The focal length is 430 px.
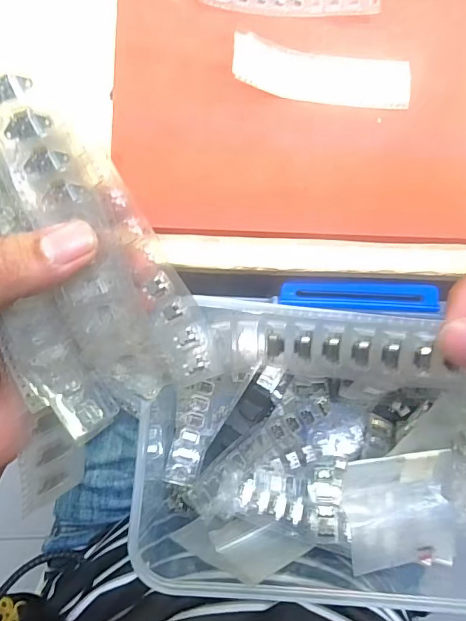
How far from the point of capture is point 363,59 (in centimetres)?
28.3

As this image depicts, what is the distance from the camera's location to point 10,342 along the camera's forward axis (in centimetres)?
16.8

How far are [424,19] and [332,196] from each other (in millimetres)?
135

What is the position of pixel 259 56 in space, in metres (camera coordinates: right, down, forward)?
(0.016, -0.155, 0.262)

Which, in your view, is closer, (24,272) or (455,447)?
(24,272)

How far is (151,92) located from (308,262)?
0.145 metres

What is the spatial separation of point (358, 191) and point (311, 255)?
0.168 feet

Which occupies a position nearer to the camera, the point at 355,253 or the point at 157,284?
the point at 157,284

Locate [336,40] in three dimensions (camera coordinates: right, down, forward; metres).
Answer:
(0.068, -0.179, 0.284)

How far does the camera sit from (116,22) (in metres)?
0.270

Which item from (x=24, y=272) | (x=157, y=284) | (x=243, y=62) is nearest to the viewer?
(x=24, y=272)

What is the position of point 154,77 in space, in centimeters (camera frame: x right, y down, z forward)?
(-4.9, -14.5, 26.9)

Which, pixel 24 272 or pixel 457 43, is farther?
pixel 457 43

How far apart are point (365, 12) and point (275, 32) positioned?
0.060m

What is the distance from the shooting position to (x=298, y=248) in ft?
0.917

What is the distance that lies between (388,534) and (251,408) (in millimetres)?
117

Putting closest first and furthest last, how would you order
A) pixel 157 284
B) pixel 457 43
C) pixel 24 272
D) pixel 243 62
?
pixel 24 272 < pixel 157 284 < pixel 243 62 < pixel 457 43

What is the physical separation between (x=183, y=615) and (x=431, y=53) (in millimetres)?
382

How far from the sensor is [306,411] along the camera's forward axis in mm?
291

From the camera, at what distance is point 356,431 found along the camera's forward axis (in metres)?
0.300

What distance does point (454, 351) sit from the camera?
0.164m

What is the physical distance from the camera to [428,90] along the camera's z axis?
28.2 centimetres

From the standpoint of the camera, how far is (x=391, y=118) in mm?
281
